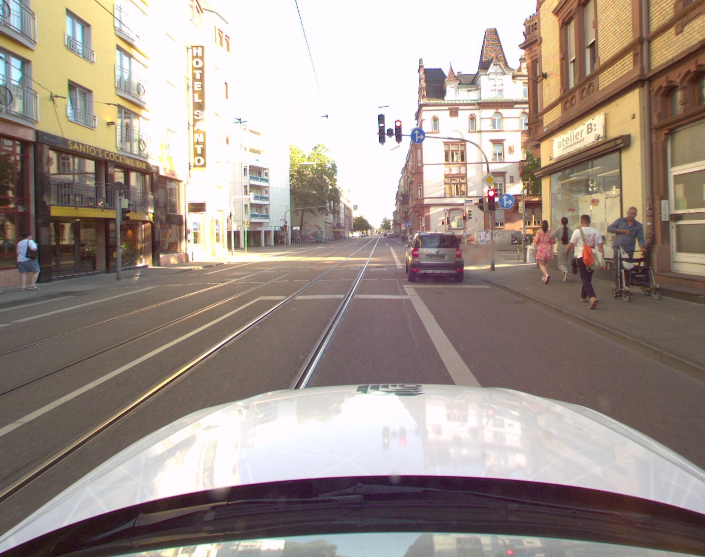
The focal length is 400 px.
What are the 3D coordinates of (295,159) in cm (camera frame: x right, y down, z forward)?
(-978, -2064, 6933)

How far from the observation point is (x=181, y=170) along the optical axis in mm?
24448

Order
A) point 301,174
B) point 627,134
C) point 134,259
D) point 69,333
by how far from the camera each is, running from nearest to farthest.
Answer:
point 69,333, point 627,134, point 134,259, point 301,174

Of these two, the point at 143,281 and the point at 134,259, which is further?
the point at 134,259

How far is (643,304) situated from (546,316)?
167cm

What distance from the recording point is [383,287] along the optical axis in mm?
11897

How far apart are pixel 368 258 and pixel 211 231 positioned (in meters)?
12.0

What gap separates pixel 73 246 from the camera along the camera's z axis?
78.5 ft

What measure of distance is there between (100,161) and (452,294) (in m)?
16.1

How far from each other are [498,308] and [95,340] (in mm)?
7379

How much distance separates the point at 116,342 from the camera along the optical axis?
22.6 ft

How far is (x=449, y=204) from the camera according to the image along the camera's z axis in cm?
4686

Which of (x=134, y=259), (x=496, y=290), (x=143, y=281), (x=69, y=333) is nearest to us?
(x=69, y=333)

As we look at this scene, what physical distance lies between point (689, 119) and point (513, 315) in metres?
5.07

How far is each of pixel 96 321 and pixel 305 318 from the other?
4422mm

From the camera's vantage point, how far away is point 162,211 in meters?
23.3

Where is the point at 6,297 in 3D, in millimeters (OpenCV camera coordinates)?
(-10084, 476, 12794)

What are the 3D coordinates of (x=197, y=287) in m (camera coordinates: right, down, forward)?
(-5.14, 0.23, 14.03)

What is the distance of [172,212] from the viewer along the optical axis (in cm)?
2421

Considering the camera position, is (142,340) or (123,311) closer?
(142,340)

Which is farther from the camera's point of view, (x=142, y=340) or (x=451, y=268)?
(x=451, y=268)

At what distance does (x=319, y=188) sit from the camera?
75.1 m

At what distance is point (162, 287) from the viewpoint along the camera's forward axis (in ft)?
47.5
